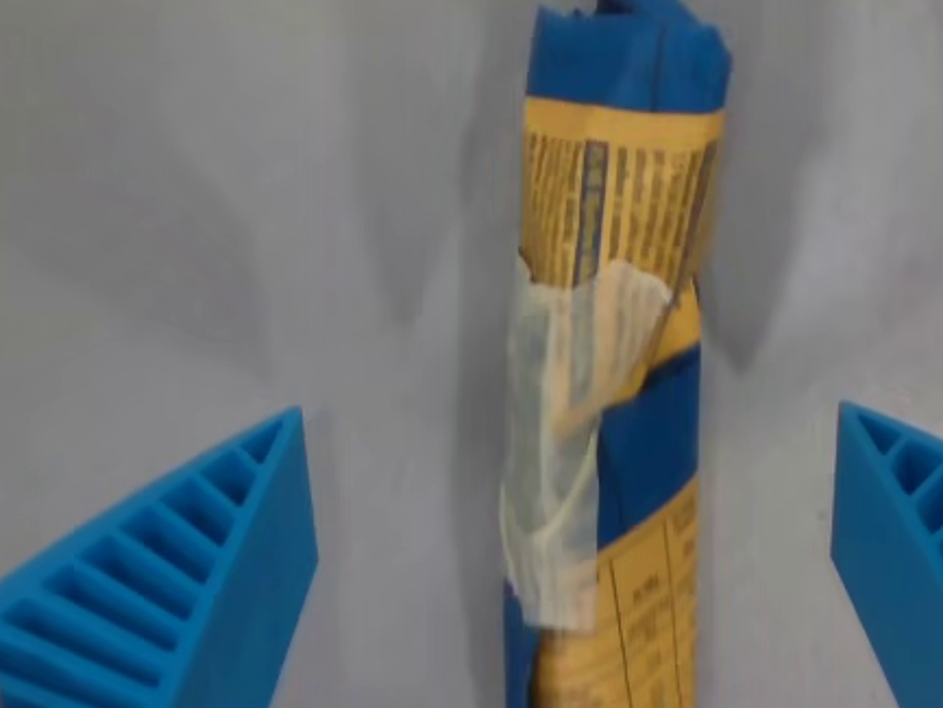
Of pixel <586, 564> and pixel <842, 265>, pixel <842, 265> is lower.
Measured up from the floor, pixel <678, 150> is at 37 mm.
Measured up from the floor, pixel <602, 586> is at 34 mm.
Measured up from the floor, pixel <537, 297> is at 33 mm.
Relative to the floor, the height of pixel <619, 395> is 28 mm.
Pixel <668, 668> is 23 mm above the floor.
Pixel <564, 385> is 36 mm above the floor.
